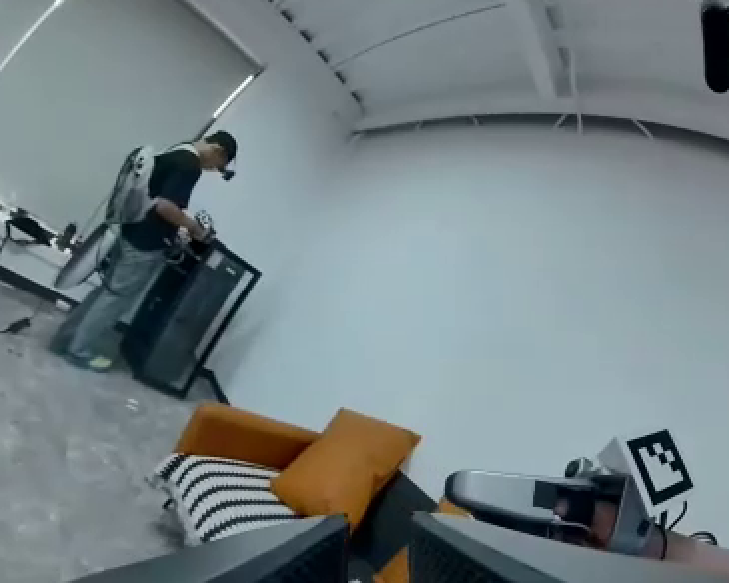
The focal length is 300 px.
what depth is the spot at pixel (264, 290) at
Measure in m. Round it. Answer in JSON.
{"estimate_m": 2.5}
what depth is the spot at pixel (190, 232) at
Measure in m. Round it. Answer in JSON.
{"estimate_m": 1.6}
what depth is the spot at pixel (268, 384) at
Measure in m. Round it. Answer in JSON.
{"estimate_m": 1.8}
what depth is the spot at pixel (596, 396) at
Measure in m. Round it. Answer in JSON.
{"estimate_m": 0.8}
